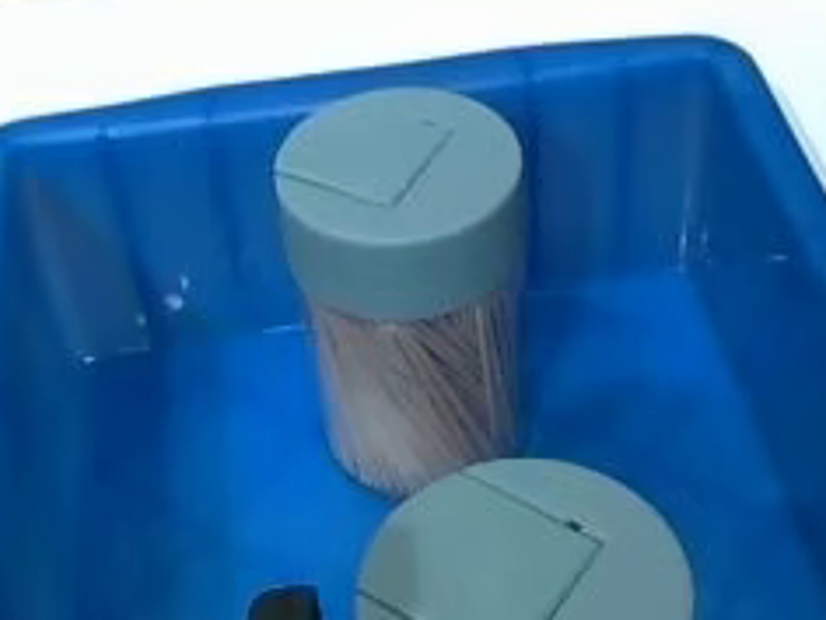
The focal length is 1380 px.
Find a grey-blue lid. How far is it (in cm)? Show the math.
Location: (397, 180)
Endpoints: (281, 204), (523, 204)
Size in the image = 523 - 281 = 242 px
Actual size: about 4.5 cm
Distance = focal length * actual size / size in the image = 1380 * 4.5 / 242 = 25.7 cm
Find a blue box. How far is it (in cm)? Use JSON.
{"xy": [127, 474], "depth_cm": 30.8}
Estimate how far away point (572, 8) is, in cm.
47.3
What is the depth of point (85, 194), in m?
0.304
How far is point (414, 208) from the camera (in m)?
0.258
